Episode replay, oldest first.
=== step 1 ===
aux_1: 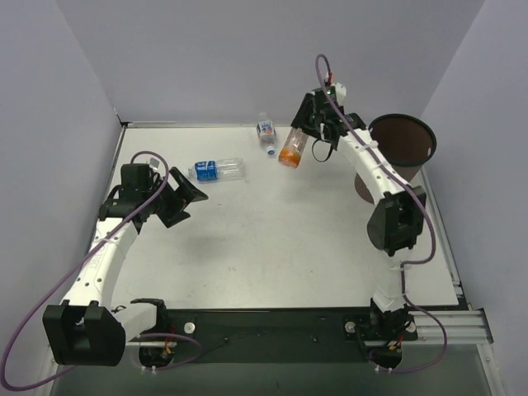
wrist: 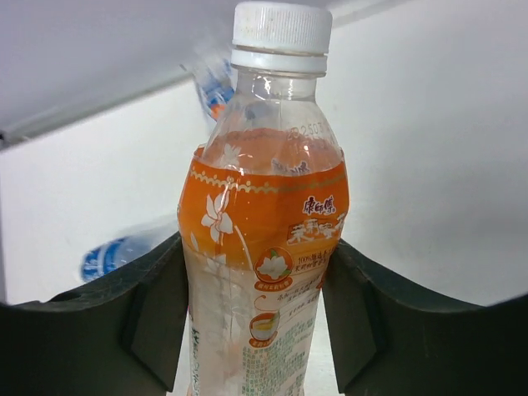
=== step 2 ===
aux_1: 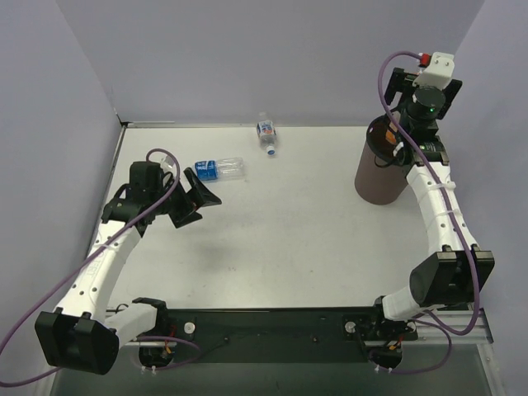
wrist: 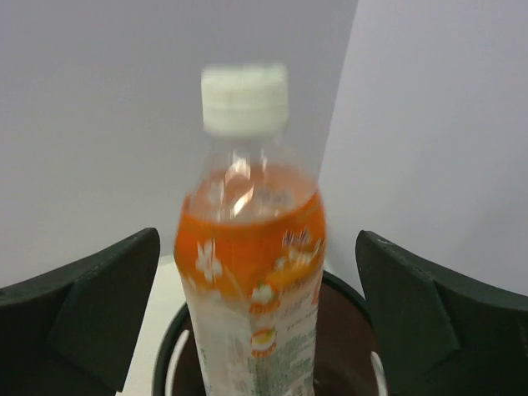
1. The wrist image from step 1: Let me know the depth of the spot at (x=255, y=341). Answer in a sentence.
The depth of the spot at (x=255, y=341) is 11.6 cm.
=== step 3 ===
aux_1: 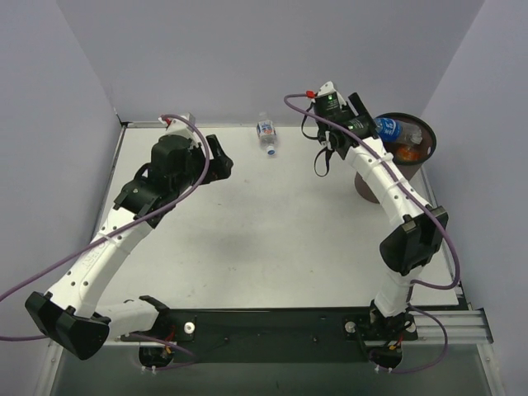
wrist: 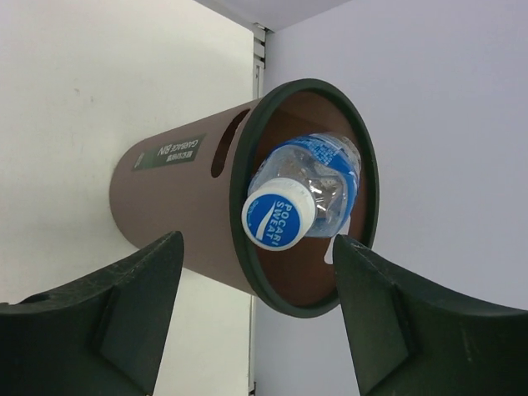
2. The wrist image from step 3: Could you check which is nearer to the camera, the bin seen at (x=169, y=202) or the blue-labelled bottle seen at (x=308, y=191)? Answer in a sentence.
Depth-wise, of the bin seen at (x=169, y=202) and the blue-labelled bottle seen at (x=308, y=191), the nearer is the blue-labelled bottle.
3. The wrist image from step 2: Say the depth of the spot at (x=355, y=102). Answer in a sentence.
Seen from the camera, the spot at (x=355, y=102) lies at a depth of 45.3 cm.
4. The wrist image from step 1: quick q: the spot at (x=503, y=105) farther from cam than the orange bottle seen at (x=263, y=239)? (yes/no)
Yes.
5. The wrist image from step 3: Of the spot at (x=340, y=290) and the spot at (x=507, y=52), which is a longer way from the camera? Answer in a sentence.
Of the spot at (x=340, y=290) and the spot at (x=507, y=52), the more distant from the viewpoint is the spot at (x=507, y=52).
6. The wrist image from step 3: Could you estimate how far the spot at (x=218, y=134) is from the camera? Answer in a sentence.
Judging by eye, the spot at (x=218, y=134) is 25.1 cm from the camera.
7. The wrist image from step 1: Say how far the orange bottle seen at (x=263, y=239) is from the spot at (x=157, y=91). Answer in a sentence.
The distance of the orange bottle seen at (x=263, y=239) from the spot at (x=157, y=91) is about 43.0 cm.
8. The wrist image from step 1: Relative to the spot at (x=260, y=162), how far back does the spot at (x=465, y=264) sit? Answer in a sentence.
Depth-wise, the spot at (x=465, y=264) exceeds the spot at (x=260, y=162) by 20.7 cm.
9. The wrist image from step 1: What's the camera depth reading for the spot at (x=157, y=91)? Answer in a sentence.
In camera coordinates, the spot at (x=157, y=91) has a depth of 46.4 cm.
